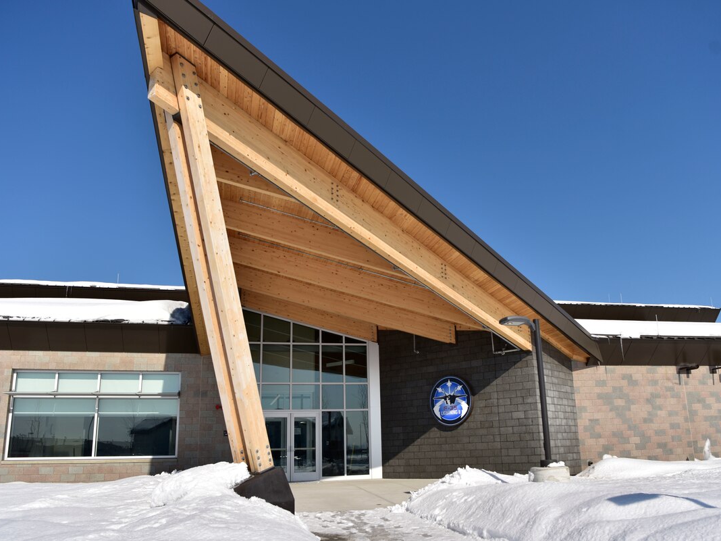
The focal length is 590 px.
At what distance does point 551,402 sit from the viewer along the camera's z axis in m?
13.9

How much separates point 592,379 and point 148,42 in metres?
12.8

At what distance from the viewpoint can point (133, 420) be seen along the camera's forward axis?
48.2ft

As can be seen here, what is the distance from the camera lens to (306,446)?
54.1 feet

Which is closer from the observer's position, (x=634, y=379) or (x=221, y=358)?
(x=221, y=358)

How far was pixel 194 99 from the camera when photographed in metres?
8.51

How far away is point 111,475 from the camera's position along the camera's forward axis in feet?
46.6

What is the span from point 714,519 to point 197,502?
17.5 feet

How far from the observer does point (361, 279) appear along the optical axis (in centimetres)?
1407

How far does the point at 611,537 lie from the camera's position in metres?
5.31

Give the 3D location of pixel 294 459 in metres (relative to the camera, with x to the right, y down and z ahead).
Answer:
(-1.85, 5.26, 16.34)

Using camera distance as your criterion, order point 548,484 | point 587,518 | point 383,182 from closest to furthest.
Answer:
1. point 587,518
2. point 548,484
3. point 383,182

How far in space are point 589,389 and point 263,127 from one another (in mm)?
10684

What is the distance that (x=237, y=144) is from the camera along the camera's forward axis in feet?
29.4

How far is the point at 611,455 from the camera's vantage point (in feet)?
48.1

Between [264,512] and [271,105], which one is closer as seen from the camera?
[264,512]

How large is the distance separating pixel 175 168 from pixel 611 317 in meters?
18.2

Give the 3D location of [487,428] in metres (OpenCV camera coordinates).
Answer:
(3.15, 3.92, 14.66)

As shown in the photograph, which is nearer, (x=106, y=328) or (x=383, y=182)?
(x=383, y=182)

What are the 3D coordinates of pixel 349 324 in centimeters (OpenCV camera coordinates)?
(-33, 158, 1718)

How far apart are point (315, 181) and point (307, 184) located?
21 centimetres

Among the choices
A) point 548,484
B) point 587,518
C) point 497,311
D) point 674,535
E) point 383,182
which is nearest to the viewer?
point 674,535

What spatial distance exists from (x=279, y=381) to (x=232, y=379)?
828 cm
